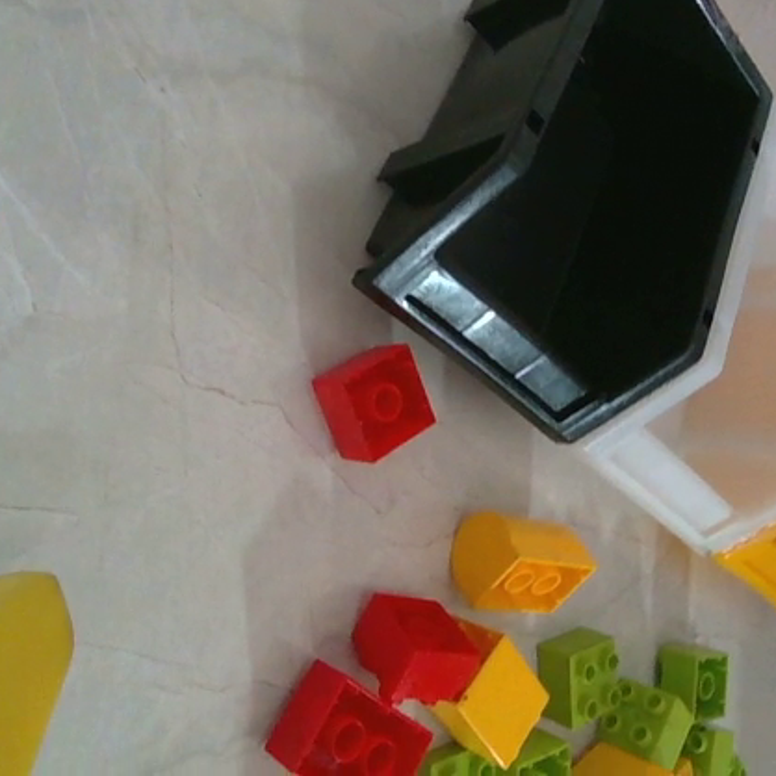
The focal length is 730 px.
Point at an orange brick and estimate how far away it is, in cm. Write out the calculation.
Location: (524, 563)
Endpoints: (450, 560), (594, 565)
Size in pixels = √((594 − 450)² + (565 − 560)²) = 144 px
Physical size ≈ 5.9 cm
Distance = focal length × physical size ÷ size in pixels = 730 × 5.9 ÷ 144 = 29.9 cm
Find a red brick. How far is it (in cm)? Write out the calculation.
Location: (375, 403)
Endpoints: (327, 424), (423, 384)
Size in pixels = √((423 − 327)² + (424 − 384)²) = 104 px
Physical size ≈ 3.6 cm
Distance = focal length × physical size ÷ size in pixels = 730 × 3.6 ÷ 104 = 25.3 cm
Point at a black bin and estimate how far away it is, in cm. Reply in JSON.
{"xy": [585, 201], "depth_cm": 35.7}
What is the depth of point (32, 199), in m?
0.204
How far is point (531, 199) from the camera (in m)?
0.333
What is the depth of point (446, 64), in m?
0.308
